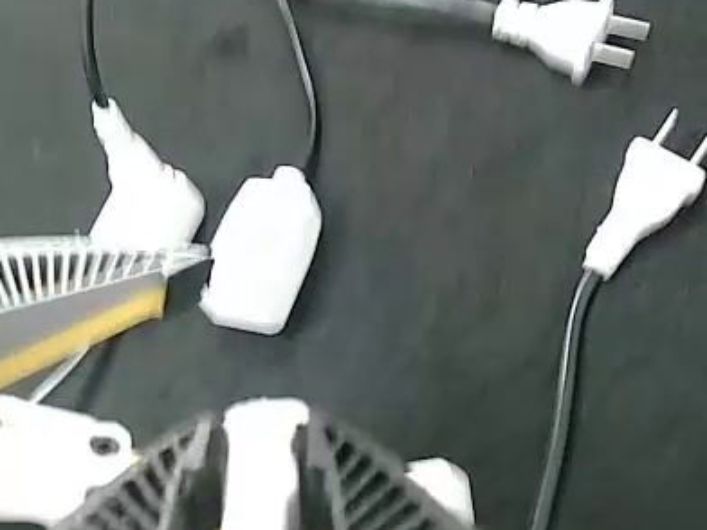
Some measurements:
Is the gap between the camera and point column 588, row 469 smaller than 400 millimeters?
yes

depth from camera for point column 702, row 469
Roughly 22.7 centimeters from the viewpoint.

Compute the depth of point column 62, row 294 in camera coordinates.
19.6 centimeters.

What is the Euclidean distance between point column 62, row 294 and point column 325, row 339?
Straight line: 10.2 centimeters.

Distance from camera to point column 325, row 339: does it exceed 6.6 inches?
yes

